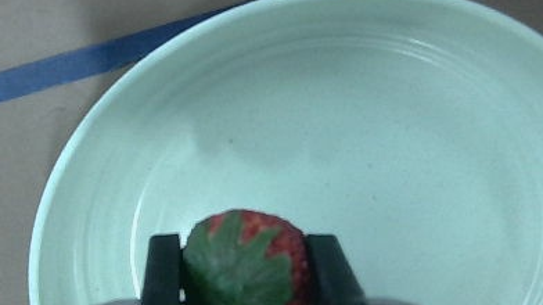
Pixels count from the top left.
Which direction, right or left, takes the gripper closer to the plate located at <405, 122>? -> right
Toward which side of the frame must the plate located at <405, 122> be moved to get to the red strawberry located at <245, 282>? Say left or right. -> left
Toward the red strawberry located at <245, 282>: does the plate located at <405, 122> go closer to the camera or farther from the camera? -> closer
Is the red strawberry located at <245, 282> down or up from the plate located at <405, 122> as it appears in the image? -> down
